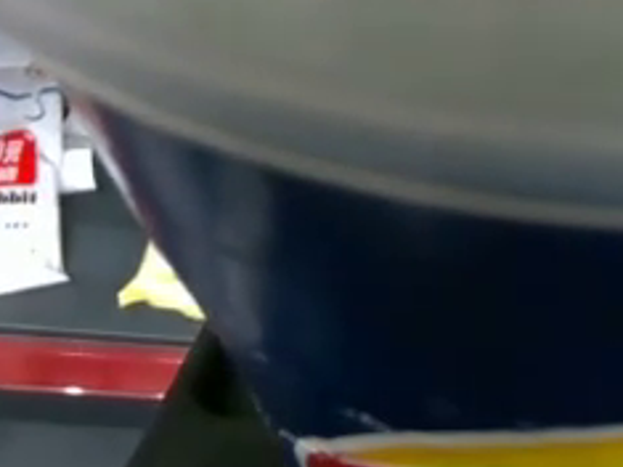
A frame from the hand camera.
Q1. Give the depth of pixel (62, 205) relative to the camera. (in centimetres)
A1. Depth: 68.2 cm.

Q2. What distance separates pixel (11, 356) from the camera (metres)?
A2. Maybe 0.645 m.

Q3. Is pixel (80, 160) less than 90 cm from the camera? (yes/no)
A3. yes

